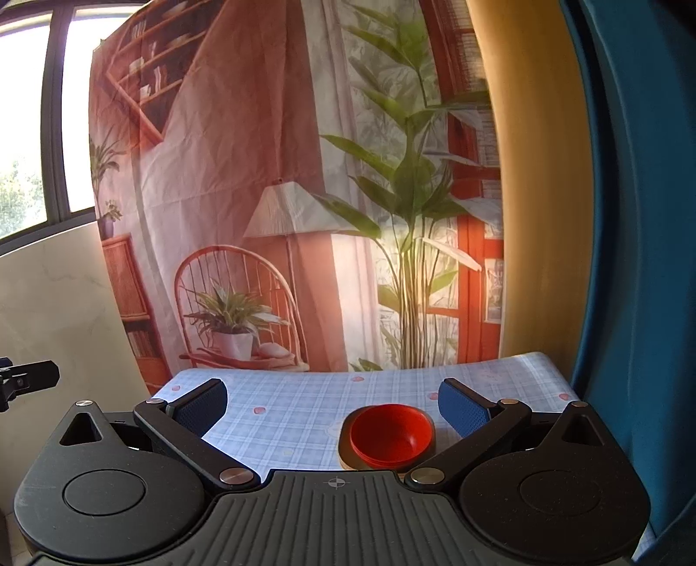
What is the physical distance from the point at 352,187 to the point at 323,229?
0.117m

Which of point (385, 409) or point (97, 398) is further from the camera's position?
point (97, 398)

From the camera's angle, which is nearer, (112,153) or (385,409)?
(385,409)

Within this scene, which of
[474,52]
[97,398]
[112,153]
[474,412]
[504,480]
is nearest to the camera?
[504,480]

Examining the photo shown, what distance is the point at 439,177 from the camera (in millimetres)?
627

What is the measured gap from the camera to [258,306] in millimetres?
850

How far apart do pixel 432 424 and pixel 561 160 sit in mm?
658

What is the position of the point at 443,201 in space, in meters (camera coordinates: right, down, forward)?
(0.230, -0.221, 0.643)

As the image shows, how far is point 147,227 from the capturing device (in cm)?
86.2

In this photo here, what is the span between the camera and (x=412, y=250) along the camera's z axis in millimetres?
701

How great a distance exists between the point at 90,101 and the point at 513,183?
1388 mm

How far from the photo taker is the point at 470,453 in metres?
0.065

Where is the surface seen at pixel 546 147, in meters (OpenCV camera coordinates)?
(0.490, -0.367, 0.577)

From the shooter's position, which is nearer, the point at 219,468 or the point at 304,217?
the point at 219,468

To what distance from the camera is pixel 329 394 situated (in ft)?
2.195

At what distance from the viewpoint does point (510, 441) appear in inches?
2.87

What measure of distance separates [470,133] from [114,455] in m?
0.729

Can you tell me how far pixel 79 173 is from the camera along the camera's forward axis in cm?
103.3

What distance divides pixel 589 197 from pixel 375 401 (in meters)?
0.690

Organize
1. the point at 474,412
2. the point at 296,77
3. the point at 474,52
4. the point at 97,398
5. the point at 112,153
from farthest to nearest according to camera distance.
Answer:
the point at 97,398
the point at 112,153
the point at 296,77
the point at 474,52
the point at 474,412

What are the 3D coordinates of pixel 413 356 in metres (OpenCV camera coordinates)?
(0.195, 0.128, 0.794)

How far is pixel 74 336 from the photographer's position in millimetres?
990

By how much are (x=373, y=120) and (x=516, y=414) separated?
684 millimetres
